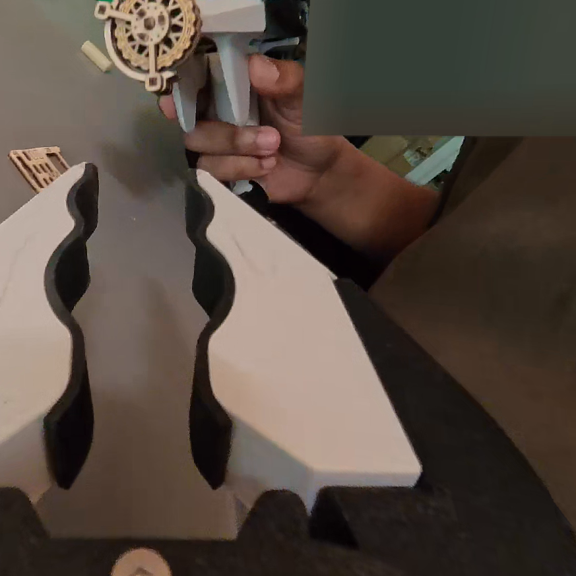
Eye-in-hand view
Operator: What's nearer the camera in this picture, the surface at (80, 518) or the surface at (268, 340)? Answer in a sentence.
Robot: I'd say the surface at (268, 340).
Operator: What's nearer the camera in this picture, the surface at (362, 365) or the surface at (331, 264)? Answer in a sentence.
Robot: I'd say the surface at (362, 365).
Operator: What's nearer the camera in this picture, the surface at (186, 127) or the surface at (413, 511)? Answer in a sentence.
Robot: I'd say the surface at (413, 511).
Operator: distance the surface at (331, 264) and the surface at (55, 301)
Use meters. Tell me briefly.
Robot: Looks like 0.352 metres.
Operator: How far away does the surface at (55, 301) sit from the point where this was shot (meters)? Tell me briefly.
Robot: Maybe 0.082 metres.
